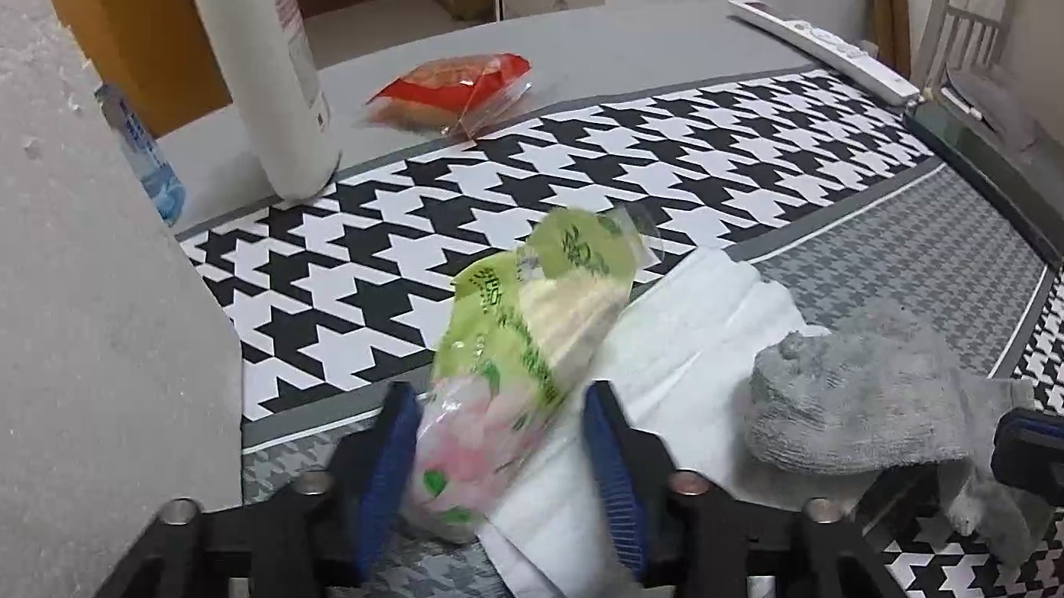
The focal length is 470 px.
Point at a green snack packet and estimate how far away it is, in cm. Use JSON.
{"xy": [534, 344], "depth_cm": 10.7}
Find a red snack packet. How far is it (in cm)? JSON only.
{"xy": [453, 88], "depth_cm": 22.7}
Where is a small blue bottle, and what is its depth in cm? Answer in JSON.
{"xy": [143, 153], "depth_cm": 19.8}
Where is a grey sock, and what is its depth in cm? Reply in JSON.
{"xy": [855, 398], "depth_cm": 9.0}
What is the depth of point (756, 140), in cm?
21.7
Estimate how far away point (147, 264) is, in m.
0.100
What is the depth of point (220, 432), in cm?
11.7
